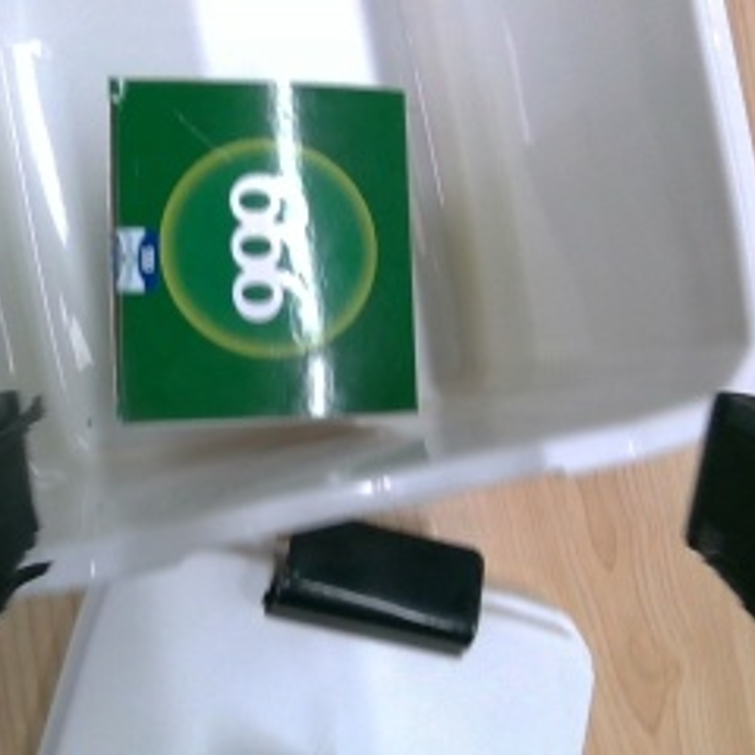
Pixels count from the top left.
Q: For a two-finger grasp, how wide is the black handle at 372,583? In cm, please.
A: Around 3.4 cm
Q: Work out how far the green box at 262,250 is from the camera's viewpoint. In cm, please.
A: Around 17.1 cm
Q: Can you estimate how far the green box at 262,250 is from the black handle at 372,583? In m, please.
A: Around 0.111 m
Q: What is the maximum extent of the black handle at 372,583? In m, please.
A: Around 0.068 m
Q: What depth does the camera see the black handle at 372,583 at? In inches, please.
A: Around 8.5 in
